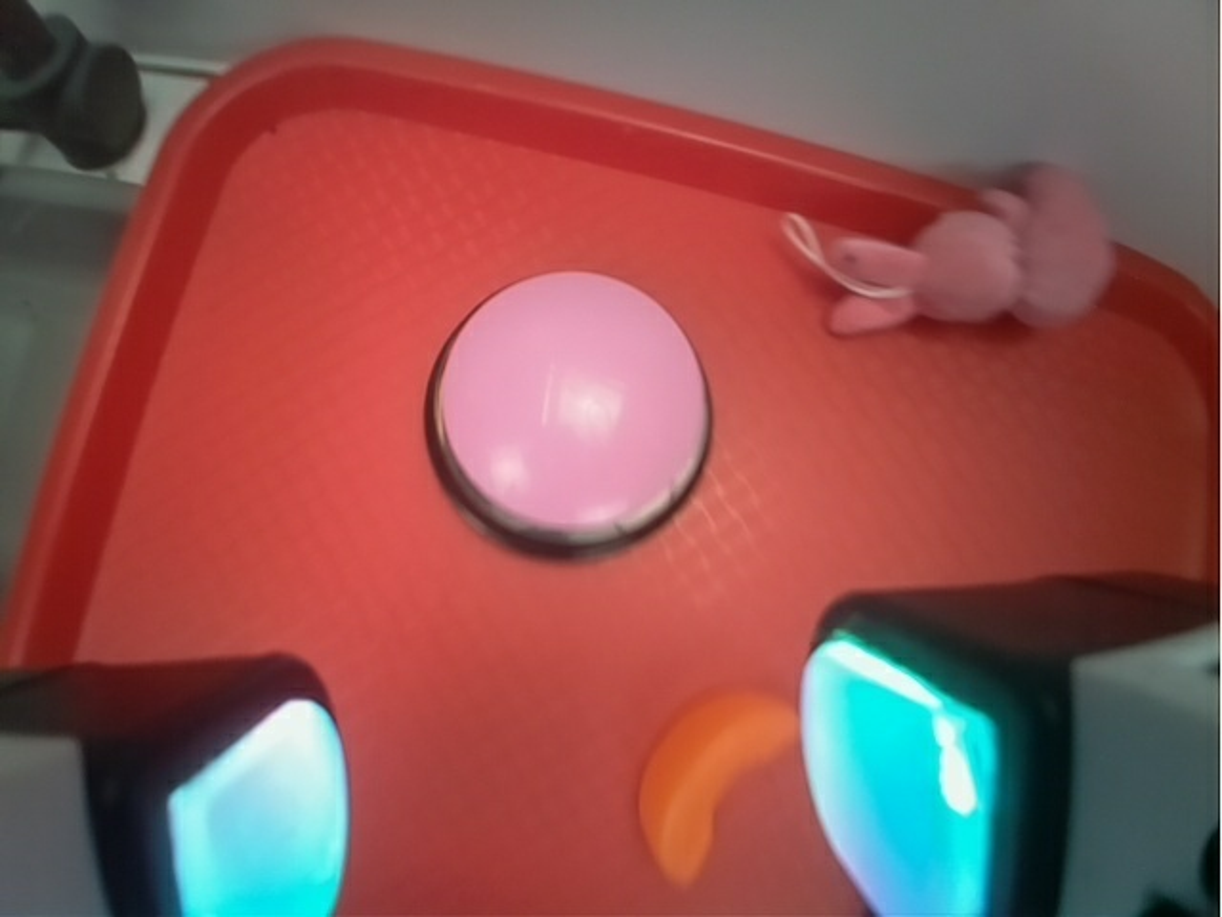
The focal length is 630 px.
Does the width of the pink button exceed 12 cm? Yes or no?

No

